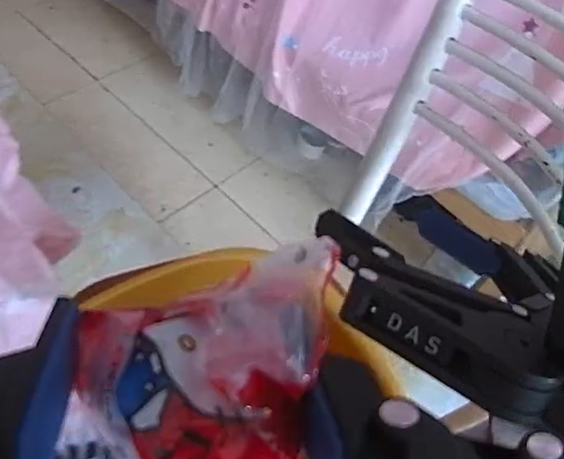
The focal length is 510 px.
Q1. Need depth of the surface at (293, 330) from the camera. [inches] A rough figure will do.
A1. approximately 4 in

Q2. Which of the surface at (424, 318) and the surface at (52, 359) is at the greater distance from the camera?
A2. the surface at (424, 318)

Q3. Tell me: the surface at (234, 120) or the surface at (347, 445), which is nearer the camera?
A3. the surface at (347, 445)

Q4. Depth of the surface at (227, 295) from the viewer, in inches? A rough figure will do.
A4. approximately 4 in

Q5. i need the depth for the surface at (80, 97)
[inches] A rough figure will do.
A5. approximately 51 in

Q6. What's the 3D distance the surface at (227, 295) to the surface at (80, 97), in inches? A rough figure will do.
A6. approximately 54 in

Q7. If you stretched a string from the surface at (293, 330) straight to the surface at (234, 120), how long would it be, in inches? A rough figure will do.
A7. approximately 52 in

